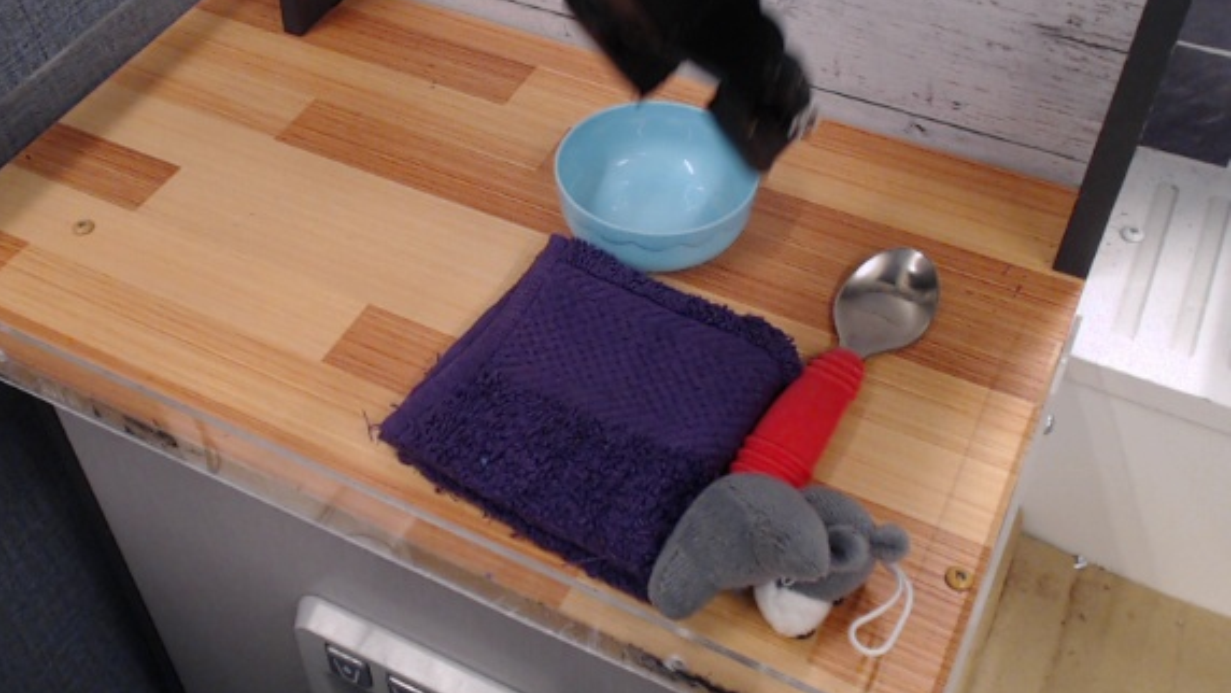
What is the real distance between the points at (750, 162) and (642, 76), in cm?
5.9
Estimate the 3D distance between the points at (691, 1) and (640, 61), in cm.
7.3
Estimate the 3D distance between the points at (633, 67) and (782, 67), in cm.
9.0
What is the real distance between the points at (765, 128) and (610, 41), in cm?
6.6
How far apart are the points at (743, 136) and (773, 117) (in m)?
0.011
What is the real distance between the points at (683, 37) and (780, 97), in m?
0.033
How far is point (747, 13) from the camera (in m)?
0.371
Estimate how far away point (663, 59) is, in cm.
45.1
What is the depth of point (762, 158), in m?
0.401
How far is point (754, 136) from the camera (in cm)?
38.6
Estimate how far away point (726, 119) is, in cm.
38.0
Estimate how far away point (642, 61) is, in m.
0.444
